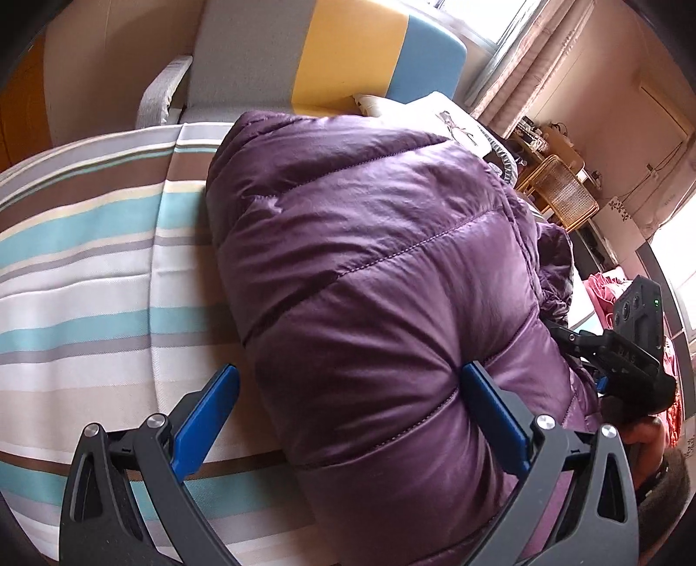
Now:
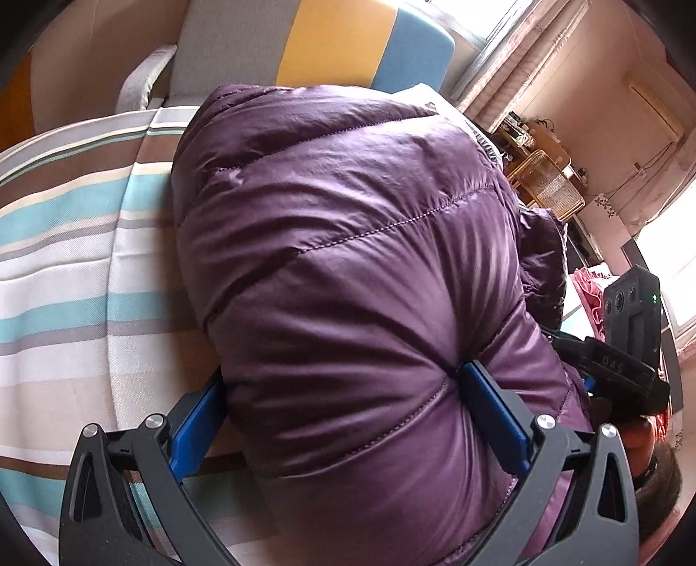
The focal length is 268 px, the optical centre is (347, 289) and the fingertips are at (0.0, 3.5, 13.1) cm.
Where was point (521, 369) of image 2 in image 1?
[530, 372]
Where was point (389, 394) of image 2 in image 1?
[412, 394]
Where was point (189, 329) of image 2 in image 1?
[230, 342]
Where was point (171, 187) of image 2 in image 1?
[205, 206]
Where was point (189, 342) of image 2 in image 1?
[228, 353]
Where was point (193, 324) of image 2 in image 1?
[235, 337]
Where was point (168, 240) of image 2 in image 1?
[205, 257]
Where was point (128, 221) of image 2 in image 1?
[164, 239]
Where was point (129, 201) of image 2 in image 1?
[164, 219]
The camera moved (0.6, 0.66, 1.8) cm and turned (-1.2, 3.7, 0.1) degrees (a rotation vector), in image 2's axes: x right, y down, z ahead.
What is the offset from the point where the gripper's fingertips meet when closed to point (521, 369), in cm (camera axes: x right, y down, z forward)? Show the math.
Match in image 1: (530, 372)
Lens distortion: too large to triangulate
Depth by eye ≈ 11.1 cm
Right of the camera ≈ 8.9 cm
Down from the camera ≈ 4.1 cm
From the fingertips = (right, down, depth) - fingertips = (8.9, 4.1, 11.1) - (0.0, 3.5, 13.1) = (8.9, 0.6, -2.0) cm
If I closed now, would that point be between the fingertips? no
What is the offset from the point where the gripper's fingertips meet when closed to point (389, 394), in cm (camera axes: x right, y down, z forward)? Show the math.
Match in image 1: (412, 394)
Lens distortion: small
With the camera's turn undone = (412, 394) rotated by (1.2, -3.7, -0.1) degrees = (394, 386)
Disparity in y = 386 - 394 = -8 px, too small to triangulate
Depth by eye ≈ 8.2 cm
Right of the camera ≈ 1.4 cm
Down from the camera ≈ 3.4 cm
From the fingertips = (right, down, depth) - fingertips = (1.4, 3.4, 8.2) - (0.0, 3.5, 13.1) = (1.4, -0.1, -4.9) cm
If I closed now, would that point be between the fingertips? maybe
